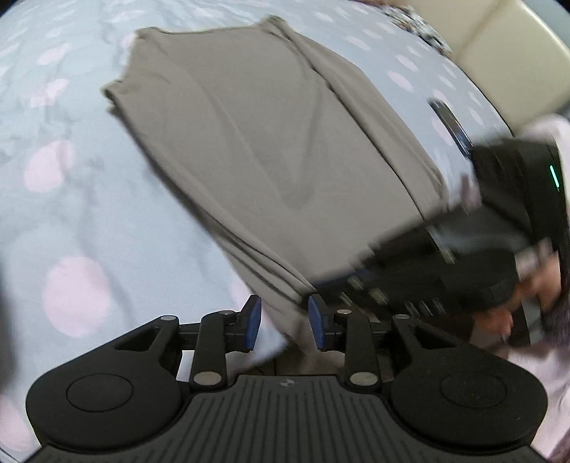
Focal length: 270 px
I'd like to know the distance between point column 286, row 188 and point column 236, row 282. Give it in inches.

4.2 in.

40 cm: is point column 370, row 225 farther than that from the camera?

Nope.

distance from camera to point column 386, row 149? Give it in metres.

0.351 m.

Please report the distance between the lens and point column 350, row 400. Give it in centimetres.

5.1 cm.

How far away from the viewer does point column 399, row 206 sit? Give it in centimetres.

32.2 cm.

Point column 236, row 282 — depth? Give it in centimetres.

22.1 cm.

